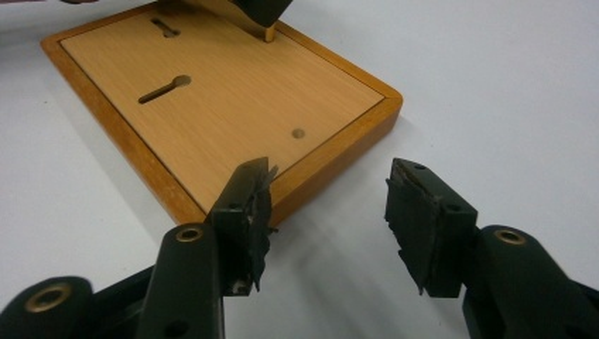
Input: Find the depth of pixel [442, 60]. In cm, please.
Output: 20.6 centimetres
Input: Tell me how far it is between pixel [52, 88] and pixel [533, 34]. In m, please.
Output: 0.330 metres
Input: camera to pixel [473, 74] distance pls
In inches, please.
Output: 7.8 inches
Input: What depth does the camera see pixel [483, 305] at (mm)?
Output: 61 millimetres
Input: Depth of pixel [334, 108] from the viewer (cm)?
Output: 14.9 centimetres
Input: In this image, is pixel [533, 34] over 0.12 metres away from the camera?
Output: Yes
